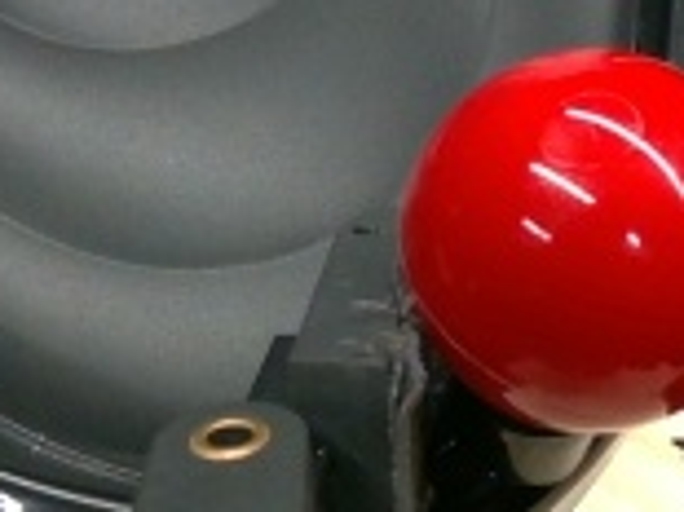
lens-to-red ball at (589, 236) distance: 3 inches.
spatial distance the point at (280, 492) to the point at (527, 293): 1 inch.
estimated depth of the point at (589, 500): 8 inches.
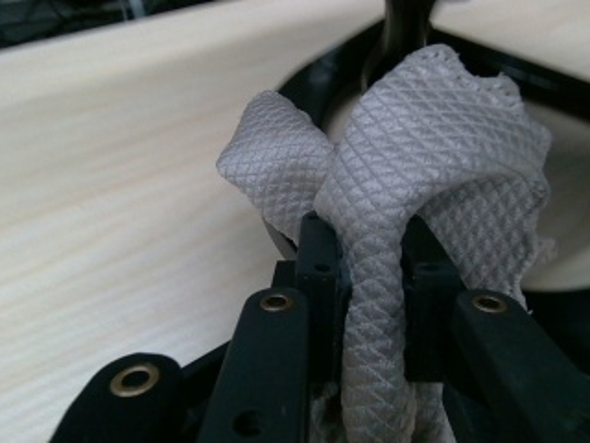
lens-to-bunched grey quilted cloth at (395, 185) distance: 3 inches.
spatial distance the point at (141, 71) to the bunched grey quilted cloth at (395, 185): 11 inches.
estimated depth of the point at (541, 183): 4 inches.
